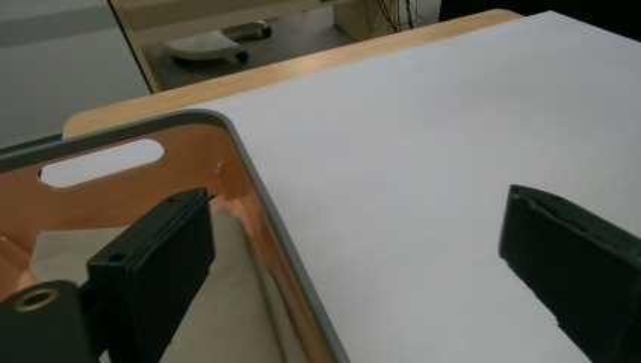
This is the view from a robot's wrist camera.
Query: Kindly provide the distance between the slot handle near (102, 162) and point (622, 318). In cm, please.
Result: 40.2
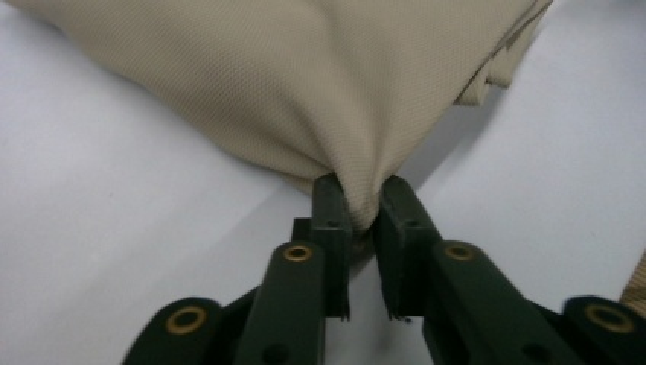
Query: Kindly provide the distance between point (204, 157) and the fabric near (358, 195). In cm, please.
Result: 6.5
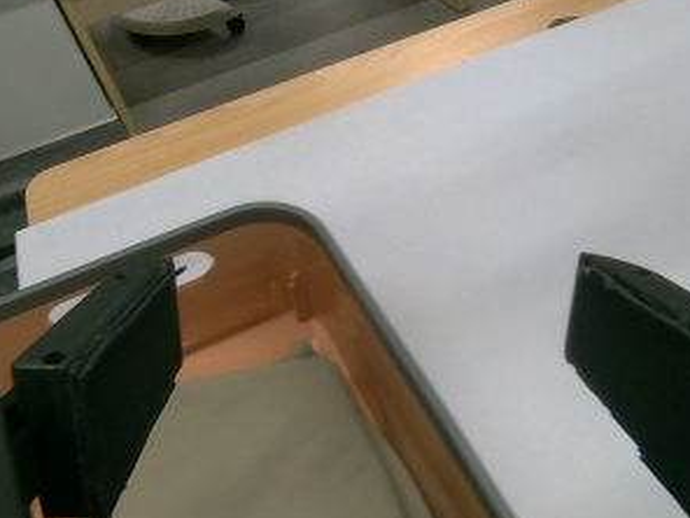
Query: Kindly provide the distance between point (392, 278) and the cloth near (259, 453). In cm, please.
Result: 14.0
